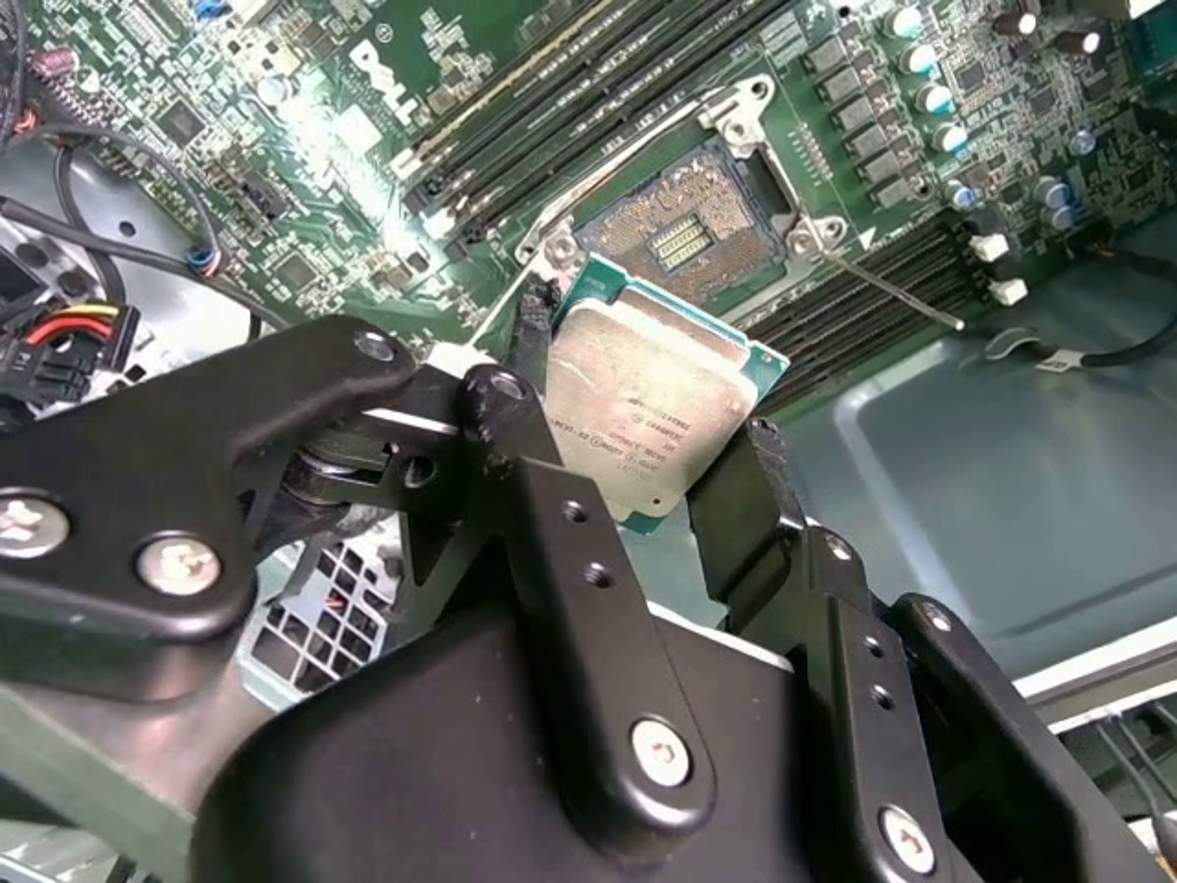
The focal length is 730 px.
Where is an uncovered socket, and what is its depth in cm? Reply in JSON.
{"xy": [686, 217], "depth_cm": 25.5}
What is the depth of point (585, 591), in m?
0.077
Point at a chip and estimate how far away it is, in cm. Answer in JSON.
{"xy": [648, 407], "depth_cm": 14.1}
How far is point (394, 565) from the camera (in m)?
0.362
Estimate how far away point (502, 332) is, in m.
0.281
